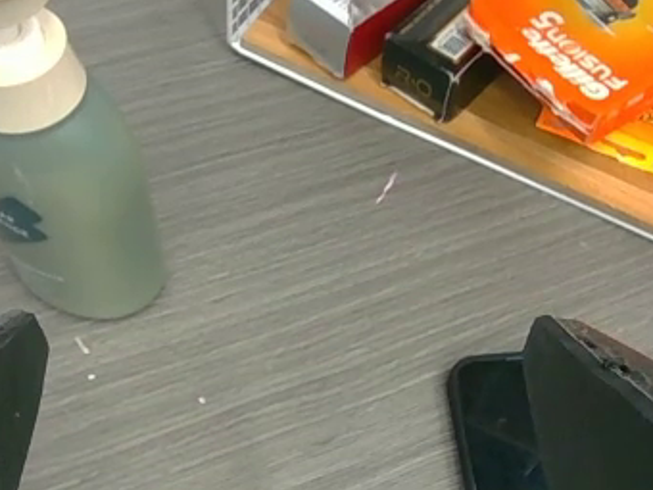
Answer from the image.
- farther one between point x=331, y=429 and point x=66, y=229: Point x=331, y=429
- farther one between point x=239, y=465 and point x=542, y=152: Point x=542, y=152
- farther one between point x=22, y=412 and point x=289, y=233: Point x=289, y=233
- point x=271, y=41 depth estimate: 51cm
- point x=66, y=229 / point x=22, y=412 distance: 22cm
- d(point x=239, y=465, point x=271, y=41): 26cm
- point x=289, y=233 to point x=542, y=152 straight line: 15cm
